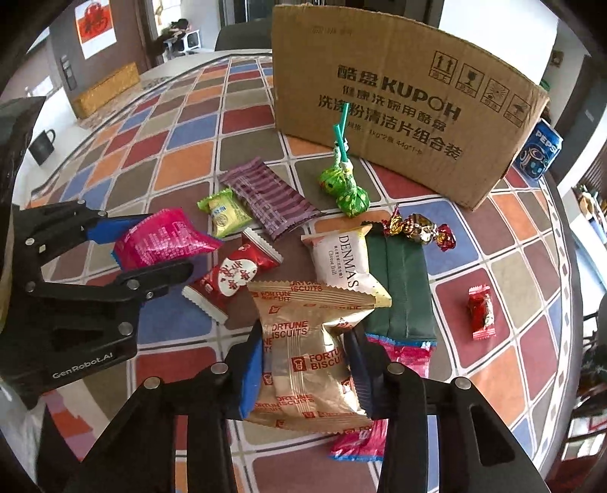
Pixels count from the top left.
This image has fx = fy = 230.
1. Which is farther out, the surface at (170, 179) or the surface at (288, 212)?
The surface at (170, 179) is further away.
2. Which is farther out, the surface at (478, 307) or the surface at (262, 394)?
The surface at (478, 307) is further away.
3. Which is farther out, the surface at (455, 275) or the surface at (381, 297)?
The surface at (455, 275) is further away.
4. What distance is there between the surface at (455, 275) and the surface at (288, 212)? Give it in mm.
Somewhere around 142 mm.
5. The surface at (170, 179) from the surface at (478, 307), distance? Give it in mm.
They're about 301 mm apart.
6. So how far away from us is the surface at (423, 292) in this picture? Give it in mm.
143 mm, roughly.
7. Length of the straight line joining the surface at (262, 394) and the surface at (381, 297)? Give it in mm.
Roughly 83 mm in a straight line.
